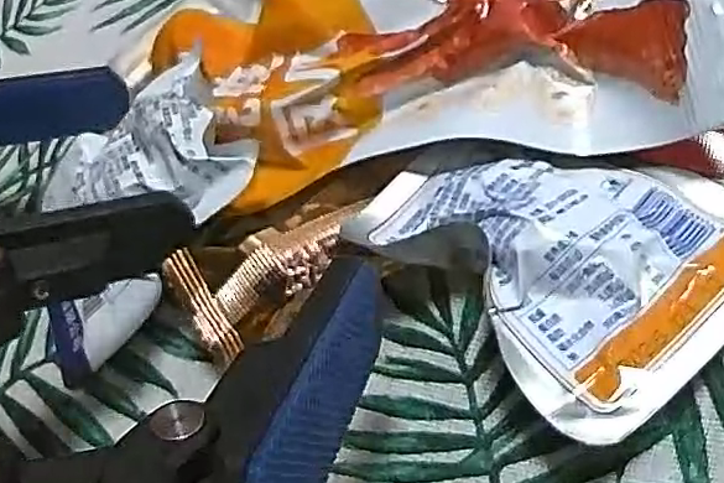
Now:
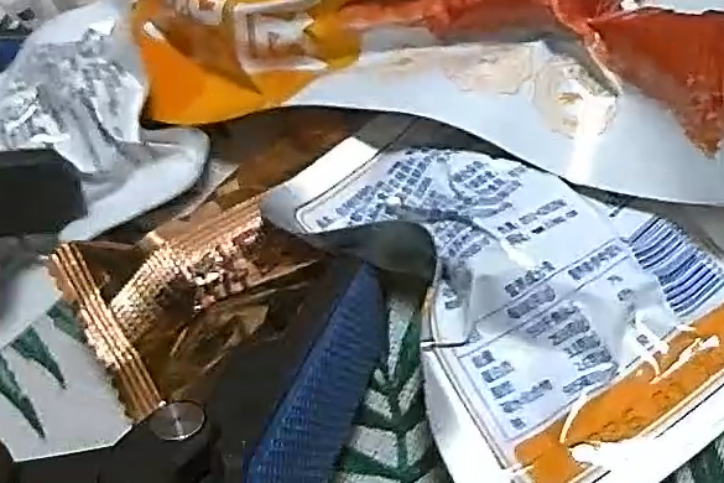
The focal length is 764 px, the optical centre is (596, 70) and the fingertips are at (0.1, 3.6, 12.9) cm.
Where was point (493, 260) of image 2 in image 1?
[530, 238]
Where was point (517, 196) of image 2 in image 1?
[539, 192]
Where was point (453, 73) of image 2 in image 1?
[465, 103]
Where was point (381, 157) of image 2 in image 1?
[429, 184]
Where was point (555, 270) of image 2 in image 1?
[579, 236]
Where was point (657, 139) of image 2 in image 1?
[631, 104]
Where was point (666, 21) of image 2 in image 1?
[613, 18]
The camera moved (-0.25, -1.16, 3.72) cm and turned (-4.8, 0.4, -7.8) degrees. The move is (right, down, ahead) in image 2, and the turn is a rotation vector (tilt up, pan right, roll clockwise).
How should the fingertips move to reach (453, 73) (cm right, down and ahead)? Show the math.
Same point in image 1: (465, 103)
Lens distortion: small
Corrected for the turn = (465, 103) rotated by (4.8, -0.4, 7.8) degrees = (460, 21)
Disparity in y = 21 − 73 = -52 px
Pixels from centre = 21 − 70 = -49 px
Depth = (focal length × move down − pixels from centre × move ahead) ÷ disparity = (764 × (-1.16) − (-49) × 3.72) ÷ (-52) = (-886.24 − (-182.28)) ÷ (-52) = -703.96 ÷ (-52) = 13.5 cm
Right of the camera = (x − centre x) × depth ÷ focal length = (453 − 596) × 13.5 ÷ 764 = -2.5 cm
Down from the camera = (y − centre y) × depth ÷ focal length = (73 − 70) × 13.5 ÷ 764 = 0.1 cm
Offset = (right, down, depth) − fingertips = (-2.5, 0.1, 13.5) − (0.1, 3.6, 12.9) = (-2.6, -3.5, 0.6) cm
If I closed now, would that point be between the fingertips? no
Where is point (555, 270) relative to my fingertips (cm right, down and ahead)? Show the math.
Same point in image 1: (579, 236)
Lens distortion: small
Corrected for the turn = (579, 236) rotated by (4.8, -0.4, 7.8) degrees = (556, 166)
Disparity in y = 166 − 270 = -104 px
Pixels from centre = 166 − 70 = 96 px
Depth = (focal length × move down − pixels from centre × move ahead) ÷ disparity = (764 × (-1.16) − 96 × 3.72) ÷ (-104) = (-886.24 − 357.12) ÷ (-104) = -1243.36 ÷ (-104) = 12.0 cm
Right of the camera = (x − centre x) × depth ÷ focal length = (555 − 596) × 12.0 ÷ 764 = -0.6 cm
Down from the camera = (y − centre y) × depth ÷ focal length = (270 − 70) × 12.0 ÷ 764 = 3.1 cm
Offset = (right, down, depth) − fingertips = (-0.6, 3.1, 12.0) − (0.1, 3.6, 12.9) = (-0.7, -0.5, -0.9) cm
If I closed now, would that point be between the fingertips? yes
